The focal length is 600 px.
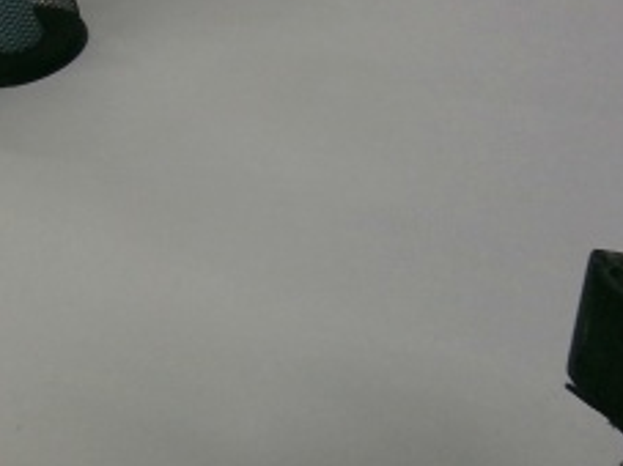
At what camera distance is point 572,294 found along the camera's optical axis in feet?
0.732

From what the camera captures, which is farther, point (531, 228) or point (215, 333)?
point (531, 228)

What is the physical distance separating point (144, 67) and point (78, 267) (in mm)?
142

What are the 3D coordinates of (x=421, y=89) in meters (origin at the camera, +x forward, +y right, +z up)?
(0.304, 0.053, 0.071)

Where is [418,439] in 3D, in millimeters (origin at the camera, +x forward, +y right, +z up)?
(188, 32, -63)

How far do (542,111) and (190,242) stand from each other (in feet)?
0.565

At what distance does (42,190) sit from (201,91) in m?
0.098

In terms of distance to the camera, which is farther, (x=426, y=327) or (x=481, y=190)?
(x=481, y=190)

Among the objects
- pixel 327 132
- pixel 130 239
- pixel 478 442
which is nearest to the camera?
pixel 478 442

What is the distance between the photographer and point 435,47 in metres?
0.328

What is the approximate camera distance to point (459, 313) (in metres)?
0.218

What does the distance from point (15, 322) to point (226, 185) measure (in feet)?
0.343

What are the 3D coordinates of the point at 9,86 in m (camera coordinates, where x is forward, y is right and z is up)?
(0.317, -0.171, 0.084)

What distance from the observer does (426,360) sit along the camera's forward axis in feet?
0.674

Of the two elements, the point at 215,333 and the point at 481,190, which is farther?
the point at 481,190

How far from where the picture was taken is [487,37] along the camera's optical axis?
1.090 feet

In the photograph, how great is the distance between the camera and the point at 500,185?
260 millimetres

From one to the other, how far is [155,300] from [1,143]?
136mm

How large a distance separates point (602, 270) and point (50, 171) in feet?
0.814

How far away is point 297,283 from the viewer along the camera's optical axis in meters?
0.226

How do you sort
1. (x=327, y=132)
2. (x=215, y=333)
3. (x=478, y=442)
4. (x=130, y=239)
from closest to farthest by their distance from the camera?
(x=478, y=442), (x=215, y=333), (x=130, y=239), (x=327, y=132)

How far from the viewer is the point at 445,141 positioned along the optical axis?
278 mm

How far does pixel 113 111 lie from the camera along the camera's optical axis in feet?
0.981
